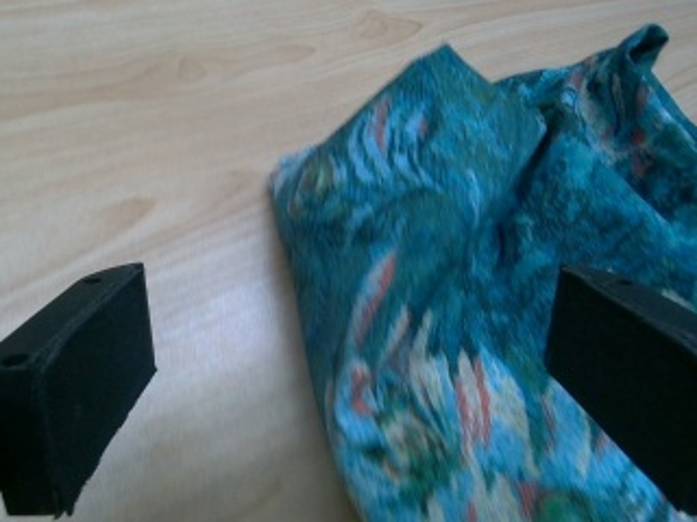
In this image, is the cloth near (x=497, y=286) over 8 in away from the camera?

no

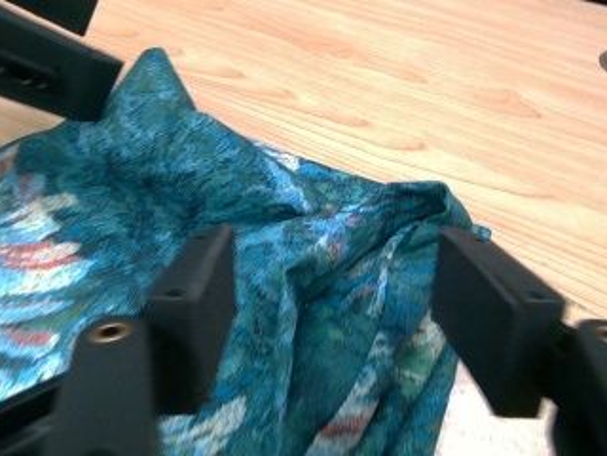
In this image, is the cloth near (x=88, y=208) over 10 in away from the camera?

no

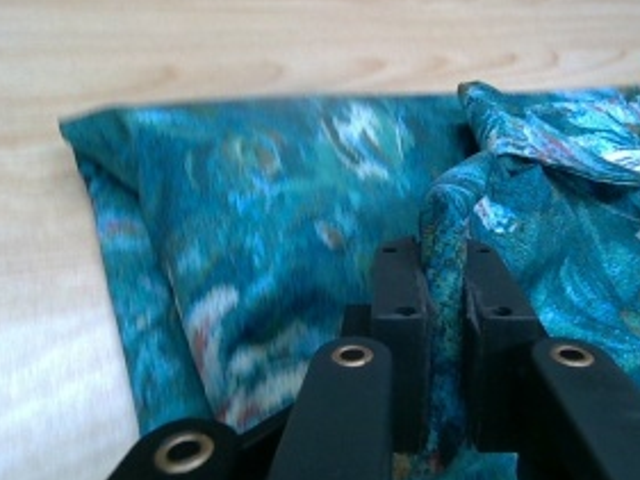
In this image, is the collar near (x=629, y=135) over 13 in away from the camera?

no

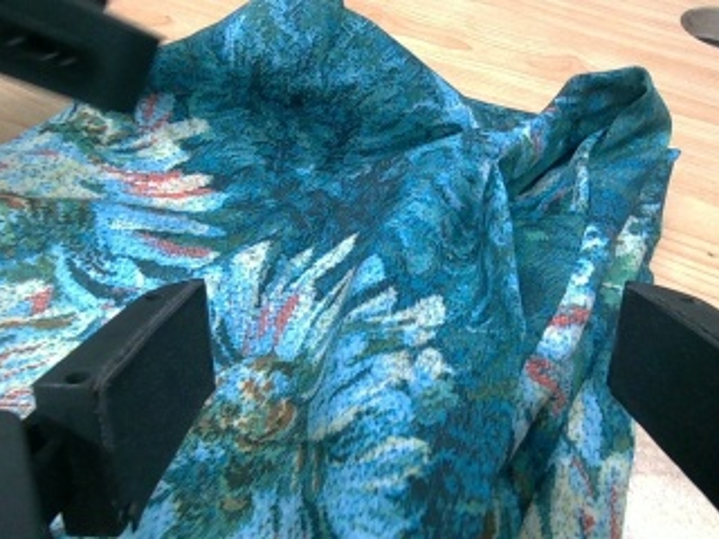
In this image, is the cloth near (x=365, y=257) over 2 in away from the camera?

yes

